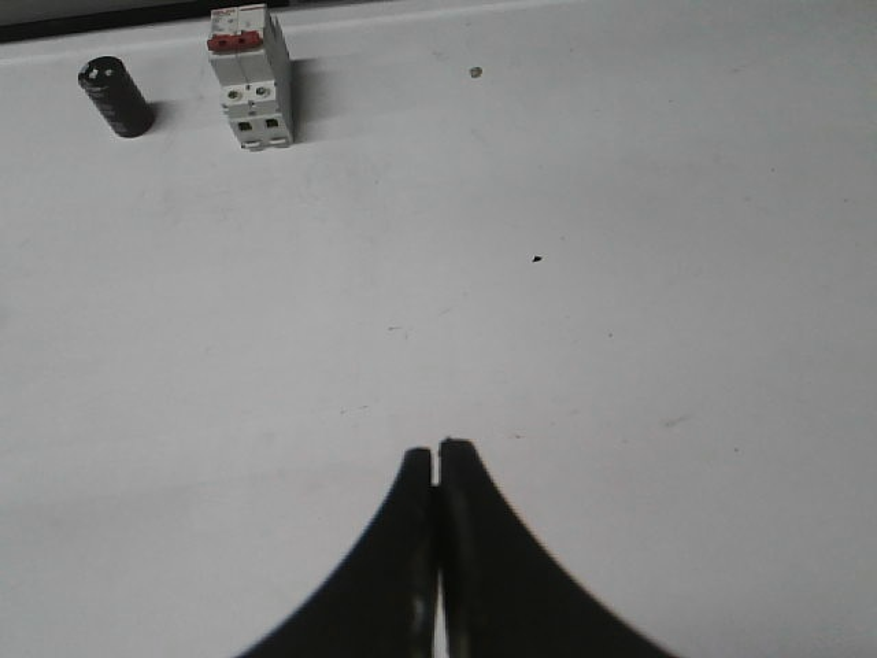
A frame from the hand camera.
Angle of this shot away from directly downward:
26 deg
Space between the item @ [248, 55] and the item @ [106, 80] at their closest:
6.4 cm
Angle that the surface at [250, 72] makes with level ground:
87 deg
